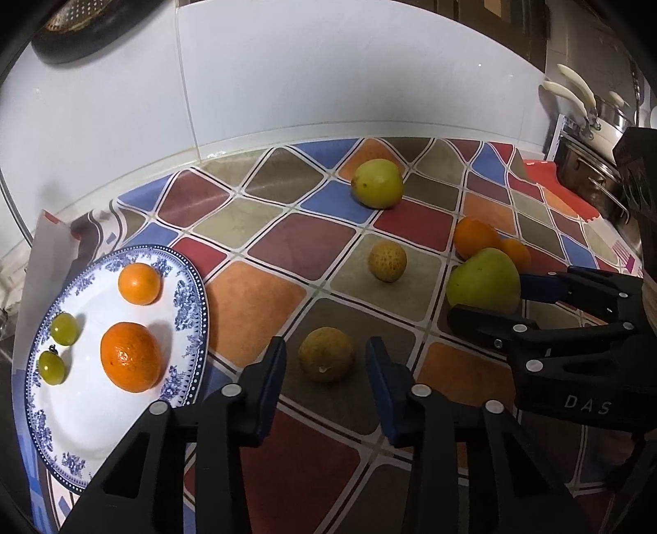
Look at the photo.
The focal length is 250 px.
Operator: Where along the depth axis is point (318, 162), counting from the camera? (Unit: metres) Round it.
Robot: 0.26 meters
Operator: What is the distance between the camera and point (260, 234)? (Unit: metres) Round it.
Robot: 0.21 meters
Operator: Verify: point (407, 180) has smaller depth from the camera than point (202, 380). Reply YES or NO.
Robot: NO
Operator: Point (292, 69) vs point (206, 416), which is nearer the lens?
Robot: point (206, 416)
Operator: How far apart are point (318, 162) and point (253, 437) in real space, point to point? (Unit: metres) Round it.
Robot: 0.27 meters
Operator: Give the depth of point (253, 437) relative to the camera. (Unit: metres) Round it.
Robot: 0.06 meters
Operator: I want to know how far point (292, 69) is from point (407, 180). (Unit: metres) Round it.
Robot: 0.19 meters
